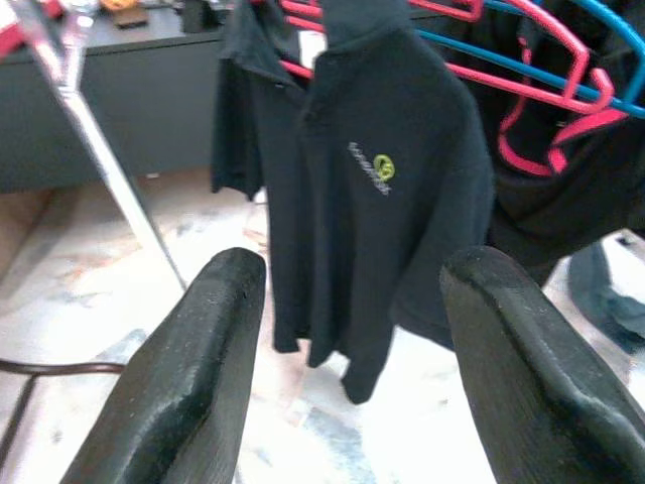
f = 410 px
How far off is the surface at 316,399 from the surface at 234,292 (inches)?
31.1 inches
Does this frame include the black shirt? (yes/no)
Yes
How far does the camera sit from the surface at 321,427 (inches)?
30.3 inches
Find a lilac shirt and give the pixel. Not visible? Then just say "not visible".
not visible
